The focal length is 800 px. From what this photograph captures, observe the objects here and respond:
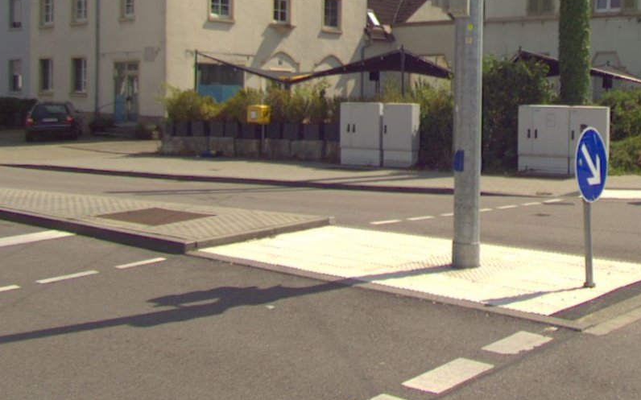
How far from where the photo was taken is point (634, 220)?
1029 centimetres

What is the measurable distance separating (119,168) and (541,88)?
33.1 ft

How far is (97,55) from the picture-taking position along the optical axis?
34746mm

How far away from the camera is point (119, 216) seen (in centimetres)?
1018

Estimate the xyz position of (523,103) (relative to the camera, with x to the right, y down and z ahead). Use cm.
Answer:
(468, -214, 1808)

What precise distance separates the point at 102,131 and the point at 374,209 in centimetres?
2411

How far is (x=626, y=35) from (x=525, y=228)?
23.1 meters

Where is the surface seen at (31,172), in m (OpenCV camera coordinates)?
(-6.73, -0.70, 20.30)

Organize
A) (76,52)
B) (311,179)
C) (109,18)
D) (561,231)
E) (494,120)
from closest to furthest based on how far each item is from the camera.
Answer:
(561,231) < (311,179) < (494,120) < (109,18) < (76,52)

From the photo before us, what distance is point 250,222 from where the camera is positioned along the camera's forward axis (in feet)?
30.5

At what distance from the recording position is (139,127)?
31637mm

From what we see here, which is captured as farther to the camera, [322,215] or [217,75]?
[217,75]

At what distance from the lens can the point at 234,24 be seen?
1288 inches

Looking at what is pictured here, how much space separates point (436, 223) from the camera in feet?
33.3

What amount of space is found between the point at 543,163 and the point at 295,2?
20039 millimetres

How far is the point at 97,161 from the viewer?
22.6 meters

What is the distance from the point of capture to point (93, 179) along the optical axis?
58.5ft

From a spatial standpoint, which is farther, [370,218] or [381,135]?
[381,135]

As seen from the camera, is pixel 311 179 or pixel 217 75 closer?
pixel 311 179

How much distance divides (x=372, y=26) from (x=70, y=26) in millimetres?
13402

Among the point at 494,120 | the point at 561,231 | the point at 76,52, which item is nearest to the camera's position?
the point at 561,231

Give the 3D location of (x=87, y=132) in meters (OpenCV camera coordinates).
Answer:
(-9.68, -2.88, 35.65)

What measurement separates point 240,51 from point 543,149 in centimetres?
1857
